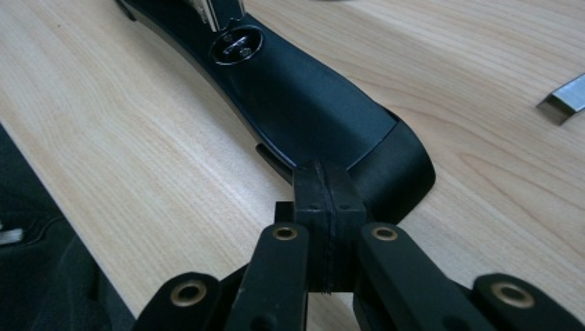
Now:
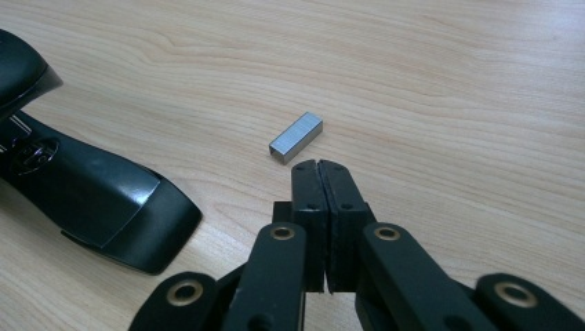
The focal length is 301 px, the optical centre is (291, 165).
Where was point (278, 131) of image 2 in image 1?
[544, 78]
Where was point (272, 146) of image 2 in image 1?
[556, 96]
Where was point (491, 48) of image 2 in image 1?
out of view
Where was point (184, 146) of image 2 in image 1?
[410, 70]
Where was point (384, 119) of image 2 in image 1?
out of view
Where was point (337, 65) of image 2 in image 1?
out of view
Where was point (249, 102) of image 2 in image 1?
[497, 31]
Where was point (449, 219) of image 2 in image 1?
out of view
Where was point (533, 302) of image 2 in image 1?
on the gripper
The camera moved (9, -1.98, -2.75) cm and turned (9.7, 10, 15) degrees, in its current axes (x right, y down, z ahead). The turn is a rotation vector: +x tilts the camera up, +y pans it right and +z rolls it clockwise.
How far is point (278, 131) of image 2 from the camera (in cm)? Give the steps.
Same point in image 1: (544, 78)
Lens distortion: small
Without the rotation = (544, 78) rotated by (-9.7, -10, -15) degrees = (438, 91)
Parallax in x = 438 − 278 = 160 px
Pixels from centre = 438 − 291 = 147 px
Depth = (focal length × move right − pixels from centre × move ahead) / parallax = (301 × 9 − 147 × (-2.75)) / 160 = (2709 − (-404.25)) / 160 = 3113.25 / 160 = 19.5 cm
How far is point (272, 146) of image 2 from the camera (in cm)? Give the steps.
Same point in image 1: (556, 96)
Lens distortion: small
Without the rotation = (556, 96) rotated by (-9.7, -10, -15) degrees = (452, 103)
Parallax in x = 452 − 272 = 180 px
Pixels from centre = 452 − 291 = 161 px
Depth = (focal length × move right − pixels from centre × move ahead) / parallax = (301 × 9 − 161 × (-2.75)) / 180 = (2709 − (-442.75)) / 180 = 3151.75 / 180 = 17.5 cm
